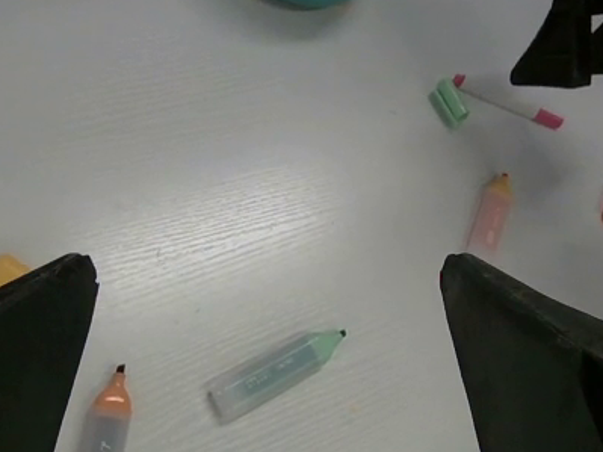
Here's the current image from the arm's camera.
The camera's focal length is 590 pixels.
As for point [186, 354] and point [160, 18], the farther away is point [160, 18].
The camera sees point [133, 14] at a depth of 46 cm.
Of point [490, 91] and point [304, 287], the one sitting further away is point [490, 91].
Seen from the camera, point [162, 138] lies at a depth of 43 cm.
